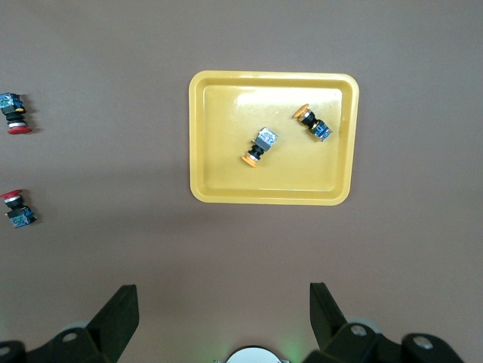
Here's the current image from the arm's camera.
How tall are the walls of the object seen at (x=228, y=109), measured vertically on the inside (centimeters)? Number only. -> 2.5
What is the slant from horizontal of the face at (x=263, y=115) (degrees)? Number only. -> 0
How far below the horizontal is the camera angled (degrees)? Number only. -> 78
